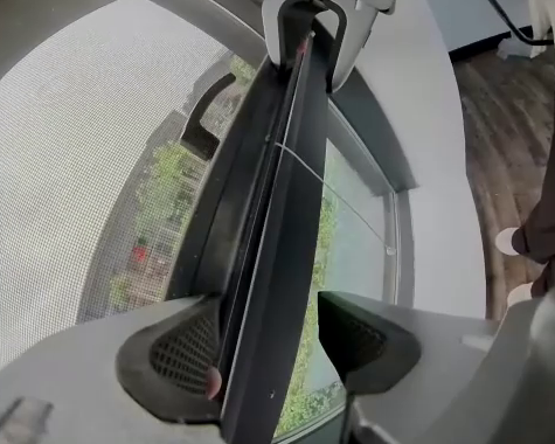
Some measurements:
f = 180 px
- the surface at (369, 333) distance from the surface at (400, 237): 90cm
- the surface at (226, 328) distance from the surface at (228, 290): 2cm
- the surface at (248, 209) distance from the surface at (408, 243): 90cm
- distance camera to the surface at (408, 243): 73cm
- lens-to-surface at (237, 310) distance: 9cm
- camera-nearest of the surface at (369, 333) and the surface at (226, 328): the surface at (369, 333)
